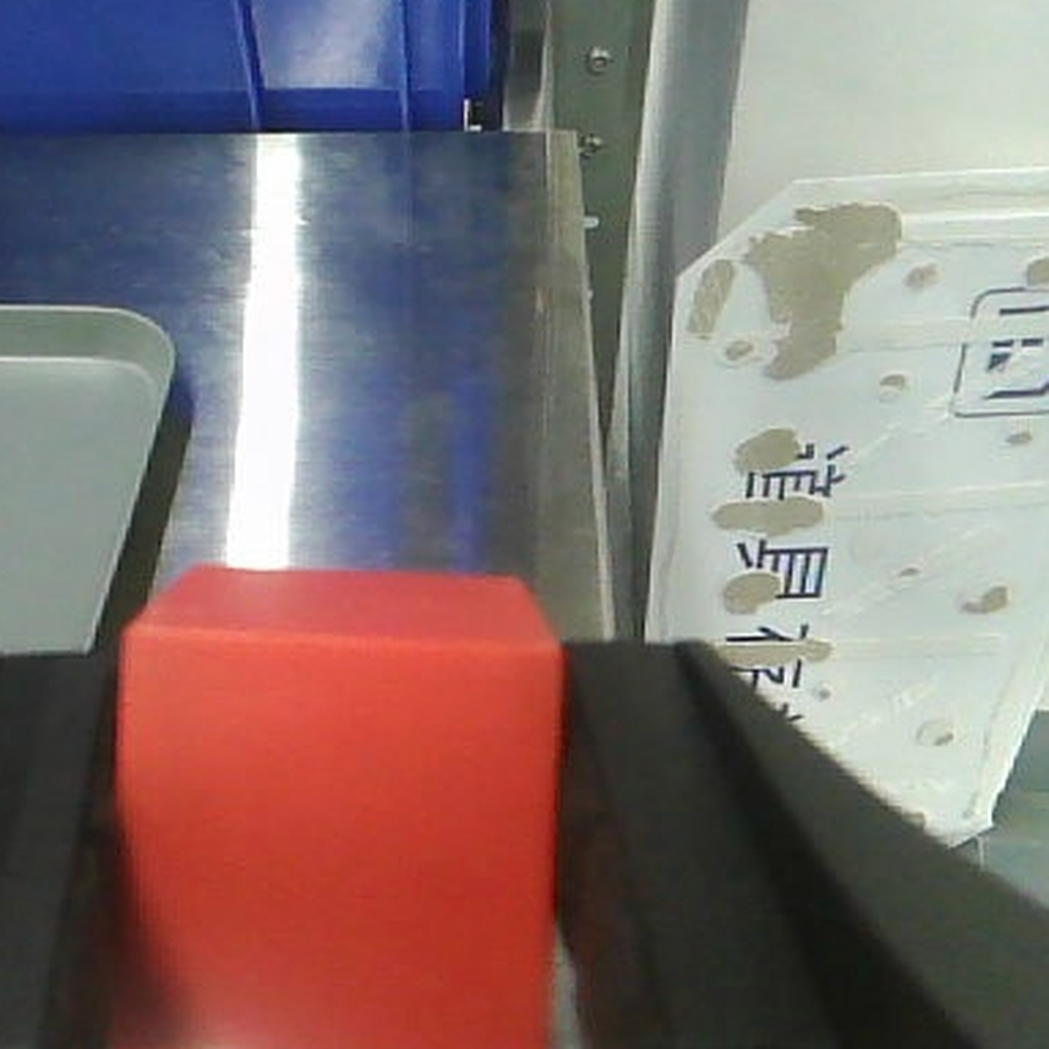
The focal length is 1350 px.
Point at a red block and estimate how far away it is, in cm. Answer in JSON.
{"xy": [337, 758], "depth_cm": 9.8}
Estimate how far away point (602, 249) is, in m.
0.769
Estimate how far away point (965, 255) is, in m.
0.820
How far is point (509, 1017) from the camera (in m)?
0.100
